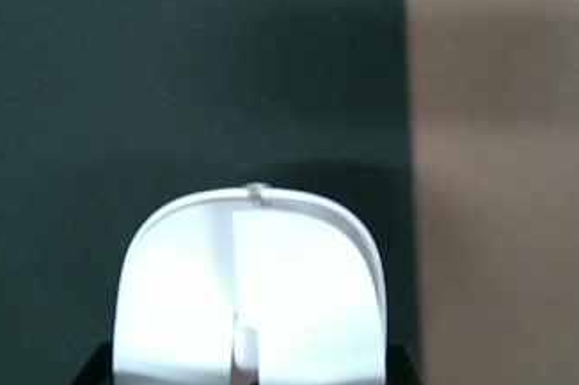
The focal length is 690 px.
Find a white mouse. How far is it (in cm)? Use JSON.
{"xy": [247, 339], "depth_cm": 13.0}
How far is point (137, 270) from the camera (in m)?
0.134
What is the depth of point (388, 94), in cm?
18.0
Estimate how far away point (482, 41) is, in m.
0.178
